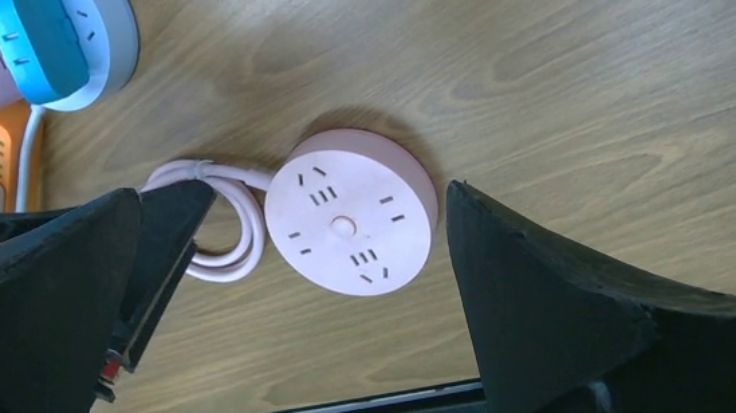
Is the blue plug lost if only the left half of the frame is kept? Format: JSON
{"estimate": "no"}
To centre the blue plug in the frame, would a left or right pan of the camera help? Format: JSON
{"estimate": "left"}
